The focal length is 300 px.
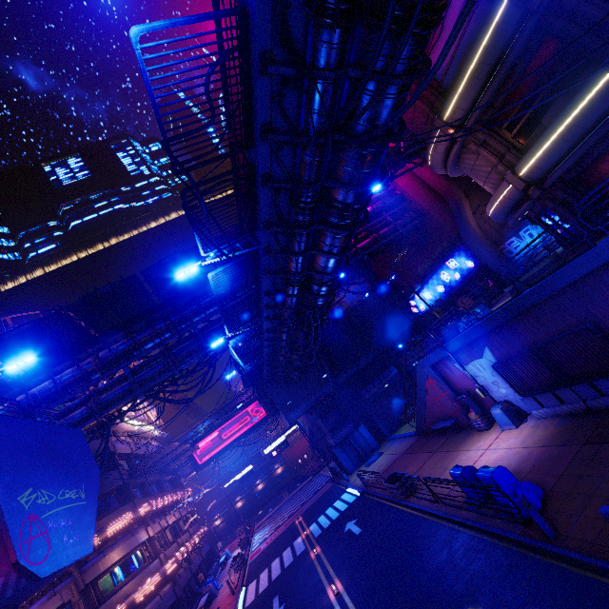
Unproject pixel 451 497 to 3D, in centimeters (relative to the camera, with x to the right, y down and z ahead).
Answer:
(622, 816, 1289)

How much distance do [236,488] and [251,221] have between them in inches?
2666

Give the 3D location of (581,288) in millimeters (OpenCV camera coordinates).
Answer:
(9081, -514, 9969)

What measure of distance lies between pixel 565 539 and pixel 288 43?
43.5 feet

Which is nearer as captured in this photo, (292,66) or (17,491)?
(292,66)

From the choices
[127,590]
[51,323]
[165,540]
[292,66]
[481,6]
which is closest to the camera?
[292,66]

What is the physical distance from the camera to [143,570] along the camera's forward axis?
22.3m

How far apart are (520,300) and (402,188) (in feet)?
72.7

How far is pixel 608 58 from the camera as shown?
1038cm

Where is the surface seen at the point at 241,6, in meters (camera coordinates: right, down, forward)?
(-1.22, -5.75, 5.87)

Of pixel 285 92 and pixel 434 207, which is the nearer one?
pixel 285 92

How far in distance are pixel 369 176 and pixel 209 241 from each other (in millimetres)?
5178

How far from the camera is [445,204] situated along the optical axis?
3009 centimetres

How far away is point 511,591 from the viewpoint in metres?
7.54

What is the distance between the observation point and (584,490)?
8.33m

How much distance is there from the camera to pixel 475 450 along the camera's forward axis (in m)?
15.1

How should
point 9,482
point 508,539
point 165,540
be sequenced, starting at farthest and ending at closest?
point 165,540
point 9,482
point 508,539

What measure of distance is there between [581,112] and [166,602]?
3670cm

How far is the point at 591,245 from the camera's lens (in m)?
9.11

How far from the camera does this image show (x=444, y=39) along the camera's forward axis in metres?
14.9

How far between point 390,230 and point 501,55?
16139 mm

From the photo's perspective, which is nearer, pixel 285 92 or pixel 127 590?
pixel 285 92

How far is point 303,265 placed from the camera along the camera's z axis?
13.3 metres
